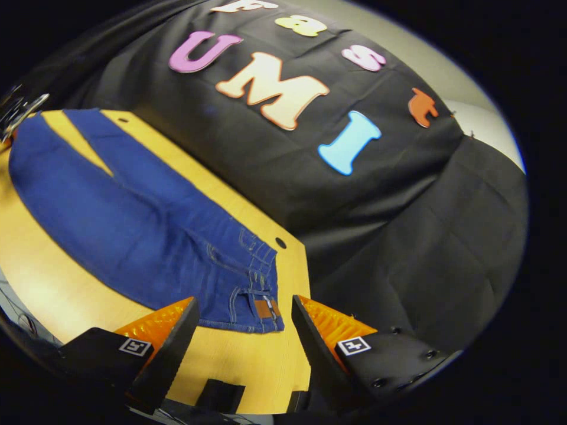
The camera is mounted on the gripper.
From this vantage point, how far off is the waist at 261,296? No need to be exact. Tell me briefly. -> 352 mm or so.
From this vantage point, how far off is the jeans at 123,218? No need to be exact. Tell me briefly. -> 233 mm or so.
From this vantage point, how far off is the black booth wall at 371,236? No need to be exact. Tell me briefly. -> 912 mm or so.
From this vantage point, how far off is the spot at 238,302? No need to be exact. Tell me briefly. -> 298 mm or so.
From this vantage point, how far off is the spot at 299,222? No need to be exact. Tell me briefly. -> 843 mm or so.
From this vantage point, how far off is the spot at 157,116? No need to be exact. Tell me briefly. -> 569 mm or so.
What is the distance between the camera and the spot at 331,229? No need to be exact. Tell me briefly. -> Looks like 883 mm.
Camera-to-spot at 331,292 range? No need to be exact. Tell me briefly. -> Roughly 927 mm.
